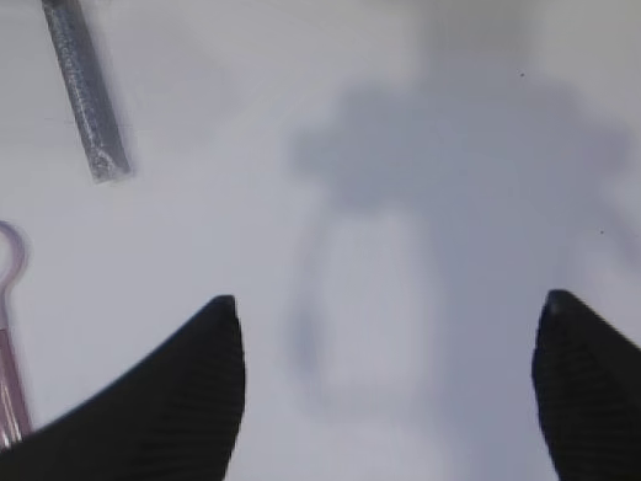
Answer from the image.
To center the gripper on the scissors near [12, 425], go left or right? left
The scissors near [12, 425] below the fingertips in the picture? yes
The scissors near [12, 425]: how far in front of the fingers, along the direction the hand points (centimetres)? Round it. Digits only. 13
